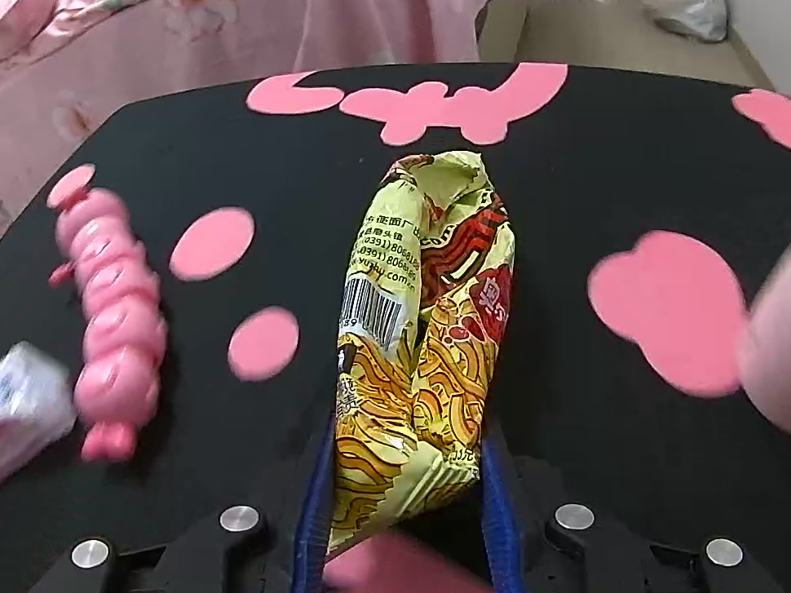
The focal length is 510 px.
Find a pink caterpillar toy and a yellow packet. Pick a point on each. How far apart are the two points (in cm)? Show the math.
Pink caterpillar toy: at (117, 391), depth: about 14.3 cm
Yellow packet: at (429, 277), depth: about 13.8 cm
Offset in the image plane: about 10.7 cm
Depth offset = 14.3 - 13.8 = 0.5 cm
Straight-line distance = sqrt(offset in the image plane^2 + depth offset^2) = sqrt(10.7^2 + 0.5^2) = 10.7 cm
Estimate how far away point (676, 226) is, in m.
0.189
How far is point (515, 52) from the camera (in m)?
1.361
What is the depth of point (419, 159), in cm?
15.6
